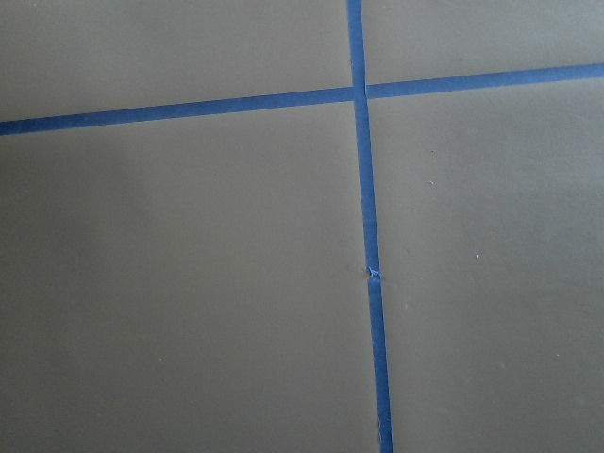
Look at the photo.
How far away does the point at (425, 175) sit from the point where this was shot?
~322 mm

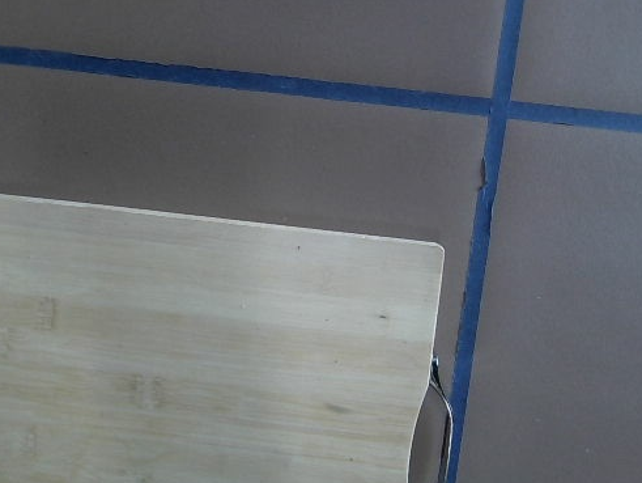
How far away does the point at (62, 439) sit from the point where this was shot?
~349 mm

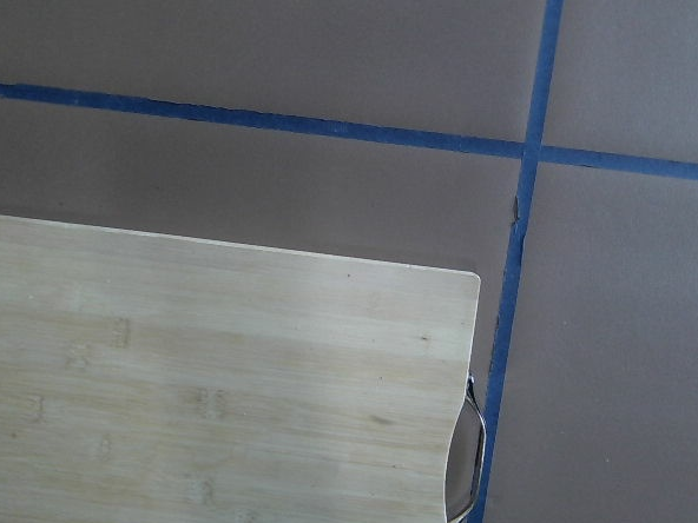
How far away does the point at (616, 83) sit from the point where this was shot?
~341 mm

